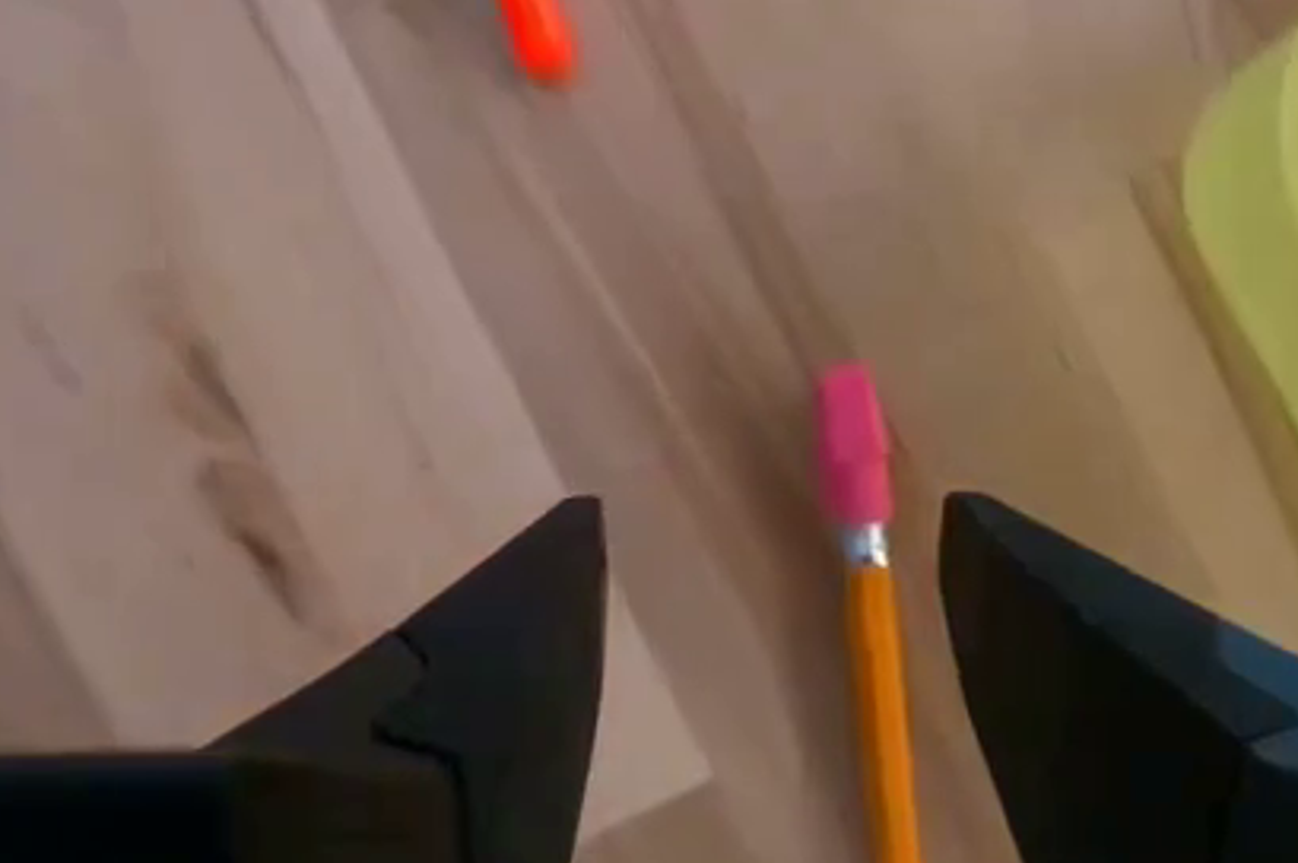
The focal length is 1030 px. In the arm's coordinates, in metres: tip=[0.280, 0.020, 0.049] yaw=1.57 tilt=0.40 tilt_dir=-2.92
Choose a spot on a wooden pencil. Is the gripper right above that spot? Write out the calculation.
Wooden pencil: pixel (871, 645)
Where the gripper would land: (795, 484)
Offset right in the picture ≈ 0.013 m
Offset up in the picture ≈ -0.026 m
Picture right, in the arm's axes = (cos(yaw), sin(yaw)) = (cos(1.57), sin(1.57)) = (0.001, 1.000)
Picture up, in the arm's axes = (-sin(yaw), cos(yaw)) = (-1.000, 0.001)
Move = offset right · picture right + offset up · picture up = 0.013 · (0.001, 1.000) + (-0.026) · (-1.000, 0.001) = (0.026, 0.013) m
New position = tip + move = (0.280, 0.020) + (0.026, 0.013) = (0.306, 0.033) m
Length of the move = √(0.026² + 0.013²) = 0.029 m
Lined up (within 0.02 m)? 0.029 ≥ 0.02, so no
